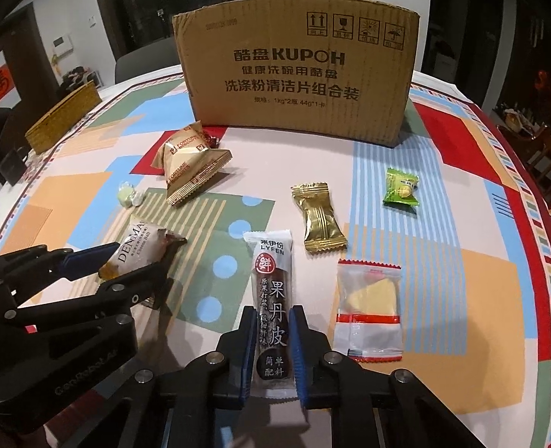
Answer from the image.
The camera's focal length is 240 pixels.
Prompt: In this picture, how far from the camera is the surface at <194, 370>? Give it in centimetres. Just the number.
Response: 6.6

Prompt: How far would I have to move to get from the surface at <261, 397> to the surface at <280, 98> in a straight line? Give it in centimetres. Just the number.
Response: 24.9

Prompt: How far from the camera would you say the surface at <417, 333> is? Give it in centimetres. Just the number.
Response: 11.6

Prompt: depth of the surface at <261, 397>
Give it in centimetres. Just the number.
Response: 10.3

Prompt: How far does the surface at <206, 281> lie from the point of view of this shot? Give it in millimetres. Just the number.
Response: 149

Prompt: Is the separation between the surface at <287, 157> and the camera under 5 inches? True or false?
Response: false

